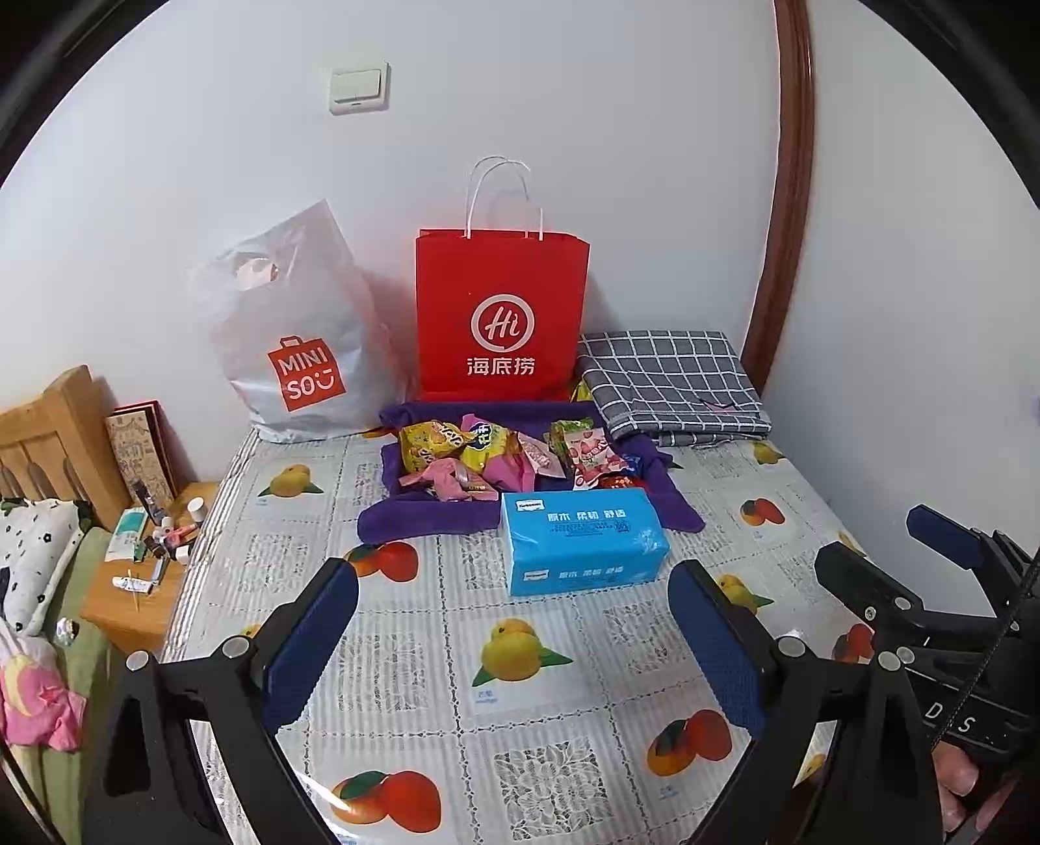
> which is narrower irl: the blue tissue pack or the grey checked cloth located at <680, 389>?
blue tissue pack
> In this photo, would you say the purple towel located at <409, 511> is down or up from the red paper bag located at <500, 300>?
down
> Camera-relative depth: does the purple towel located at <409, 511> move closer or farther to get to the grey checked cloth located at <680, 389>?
farther
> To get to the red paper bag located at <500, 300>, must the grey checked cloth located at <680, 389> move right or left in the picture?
left
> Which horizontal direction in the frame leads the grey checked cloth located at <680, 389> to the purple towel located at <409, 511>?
left
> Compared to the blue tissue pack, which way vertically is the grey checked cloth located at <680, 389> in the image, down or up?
up
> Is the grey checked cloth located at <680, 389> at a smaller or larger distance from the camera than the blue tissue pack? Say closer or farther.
farther
